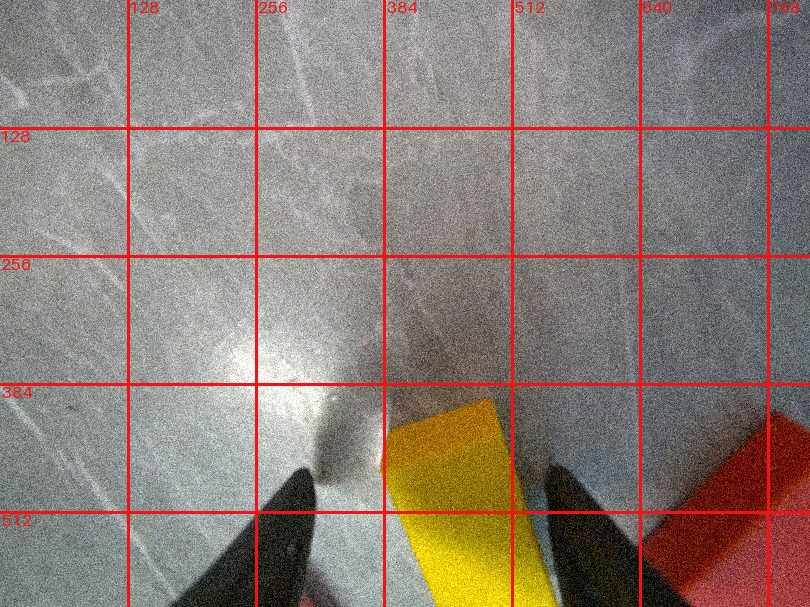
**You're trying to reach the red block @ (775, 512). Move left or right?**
right

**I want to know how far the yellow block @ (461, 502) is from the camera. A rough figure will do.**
8 cm

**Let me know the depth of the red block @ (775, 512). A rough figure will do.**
8 cm

